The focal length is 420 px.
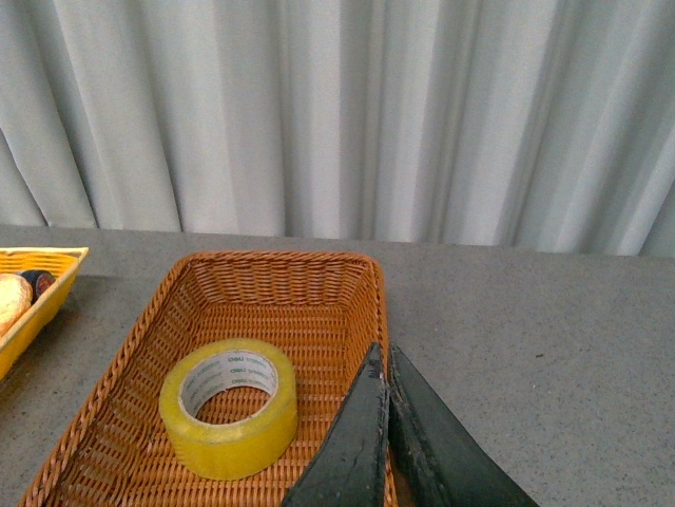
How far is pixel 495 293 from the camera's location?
564 mm

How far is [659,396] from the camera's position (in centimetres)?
41.7

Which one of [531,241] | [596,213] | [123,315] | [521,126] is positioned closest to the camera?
[123,315]

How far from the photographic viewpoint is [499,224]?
0.650 meters

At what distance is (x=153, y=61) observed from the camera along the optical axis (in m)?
0.560

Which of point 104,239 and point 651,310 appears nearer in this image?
point 651,310

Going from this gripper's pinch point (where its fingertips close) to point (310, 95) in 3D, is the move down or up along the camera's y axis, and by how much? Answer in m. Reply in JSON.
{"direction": "up", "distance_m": 0.245}

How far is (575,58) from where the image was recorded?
0.549 metres

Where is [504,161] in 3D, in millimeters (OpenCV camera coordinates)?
(238, -139, 597)

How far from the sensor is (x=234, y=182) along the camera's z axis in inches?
24.76

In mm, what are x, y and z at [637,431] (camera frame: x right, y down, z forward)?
(276, 159, 383)

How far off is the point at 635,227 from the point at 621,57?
25.2 centimetres

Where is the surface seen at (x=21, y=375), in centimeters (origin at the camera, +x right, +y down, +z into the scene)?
(-32.9, 12.1, 43.3)

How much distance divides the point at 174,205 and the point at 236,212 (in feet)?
0.342

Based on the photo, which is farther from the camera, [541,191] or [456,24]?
[541,191]

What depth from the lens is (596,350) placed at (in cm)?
47.3

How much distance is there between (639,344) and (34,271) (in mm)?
713

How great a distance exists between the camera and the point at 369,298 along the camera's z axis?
45.8 cm

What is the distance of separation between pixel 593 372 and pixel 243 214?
51.2 centimetres

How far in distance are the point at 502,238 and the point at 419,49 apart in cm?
31.9

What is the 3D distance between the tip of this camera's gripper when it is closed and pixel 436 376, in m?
0.364

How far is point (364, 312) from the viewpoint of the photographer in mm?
456

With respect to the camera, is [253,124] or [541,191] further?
[541,191]

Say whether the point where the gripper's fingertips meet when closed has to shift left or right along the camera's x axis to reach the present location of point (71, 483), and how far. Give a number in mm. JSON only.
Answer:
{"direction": "left", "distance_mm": 192}

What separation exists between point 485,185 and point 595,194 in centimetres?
16.0

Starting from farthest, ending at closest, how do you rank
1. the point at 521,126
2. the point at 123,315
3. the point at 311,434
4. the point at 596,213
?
the point at 596,213 > the point at 521,126 > the point at 123,315 > the point at 311,434

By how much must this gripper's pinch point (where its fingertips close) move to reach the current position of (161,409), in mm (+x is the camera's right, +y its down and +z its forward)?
(-145, 94, 223)
